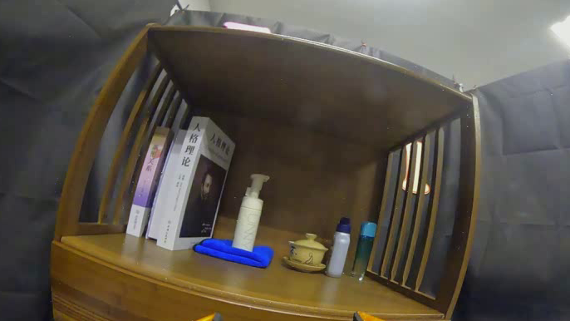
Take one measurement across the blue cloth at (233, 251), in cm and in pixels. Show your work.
Real size ≈ 14.3 cm
Opposite edges: (195, 246), (272, 258)
Size in pixels = √((272 − 195)² + (258 − 246)²) = 78 px
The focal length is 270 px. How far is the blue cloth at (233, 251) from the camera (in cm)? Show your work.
Distance from the camera = focal length × real size ÷ size in pixels = 270 × 14.3 ÷ 78 = 49.5 cm
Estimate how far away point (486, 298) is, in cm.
84.7
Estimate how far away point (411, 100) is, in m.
0.416
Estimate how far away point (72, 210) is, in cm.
27.8
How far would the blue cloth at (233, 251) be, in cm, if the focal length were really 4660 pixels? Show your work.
Distance from the camera = focal length × real size ÷ size in pixels = 4660 × 14.3 ÷ 78 = 854.3 cm
